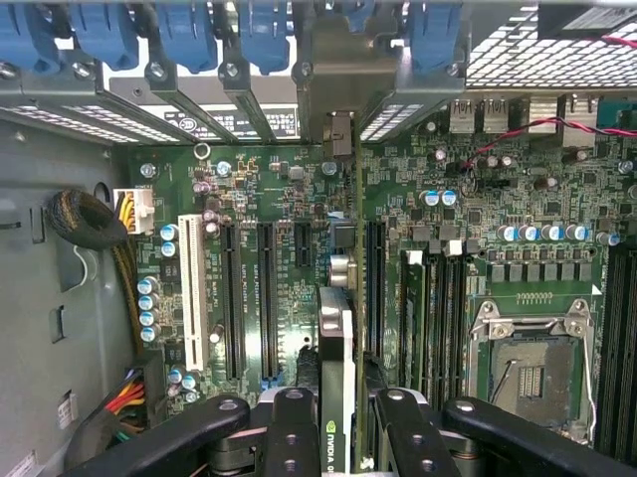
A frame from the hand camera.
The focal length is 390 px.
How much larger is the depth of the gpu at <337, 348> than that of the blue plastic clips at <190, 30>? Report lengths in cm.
4.5 cm

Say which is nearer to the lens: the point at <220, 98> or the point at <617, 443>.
The point at <220, 98>

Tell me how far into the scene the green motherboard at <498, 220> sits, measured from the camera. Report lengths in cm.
22.5 cm

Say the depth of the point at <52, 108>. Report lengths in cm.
12.1 cm

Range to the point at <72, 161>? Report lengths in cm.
17.4 cm

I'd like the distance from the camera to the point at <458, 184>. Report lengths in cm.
22.2 cm

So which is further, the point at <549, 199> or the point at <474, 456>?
The point at <549, 199>

